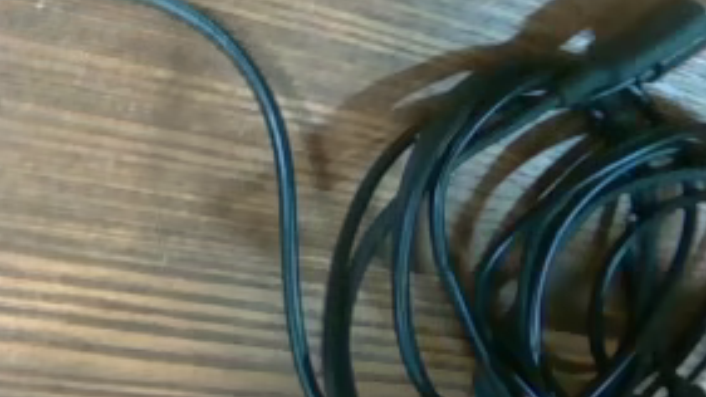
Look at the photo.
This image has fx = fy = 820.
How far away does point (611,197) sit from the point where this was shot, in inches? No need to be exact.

Around 8 inches.

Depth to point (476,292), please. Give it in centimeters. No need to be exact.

Approximately 21 centimeters.

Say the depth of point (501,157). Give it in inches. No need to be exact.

It's roughly 8 inches from the lens.

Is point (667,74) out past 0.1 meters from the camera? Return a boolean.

true

